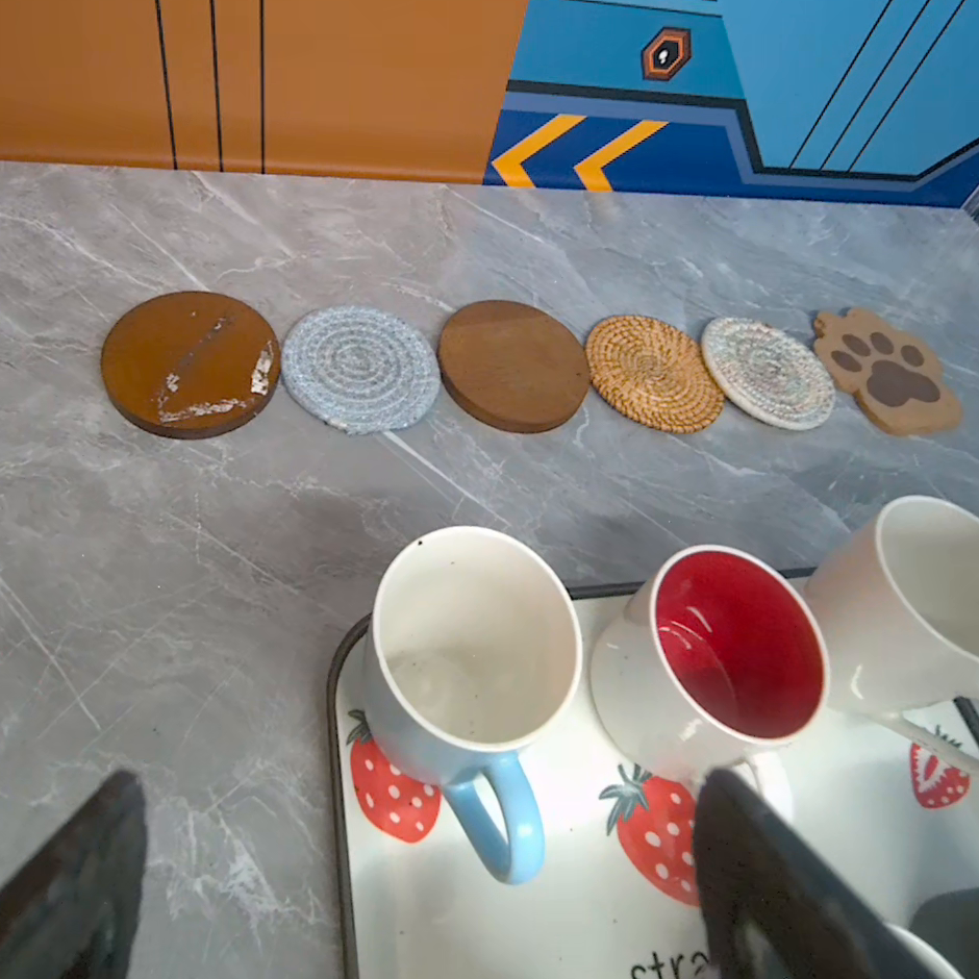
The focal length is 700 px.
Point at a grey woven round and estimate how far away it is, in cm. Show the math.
Location: (361, 371)
Opposite edges: (292, 330), (428, 408)
Size in the image = sqrt((428 - 292)^2 + (408 - 330)^2) = 157 px
Physical size ≈ 10.6 cm
Distance from the camera = focal length * physical size / size in the image = 700 * 10.6 / 157 = 47.3 cm
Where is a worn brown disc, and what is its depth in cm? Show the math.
Location: (189, 354)
Opposite edges: (102, 365), (278, 365)
Size in the image = 278 - 102 = 176 px
Physical size ≈ 10.6 cm
Distance from the camera = focal length * physical size / size in the image = 700 * 10.6 / 176 = 42.2 cm
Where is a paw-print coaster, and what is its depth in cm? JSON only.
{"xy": [882, 362], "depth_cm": 57.1}
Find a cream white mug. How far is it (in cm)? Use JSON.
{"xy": [931, 649], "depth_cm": 31.0}
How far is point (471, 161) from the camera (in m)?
0.648
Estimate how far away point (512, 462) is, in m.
0.456
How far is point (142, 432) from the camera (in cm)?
42.1
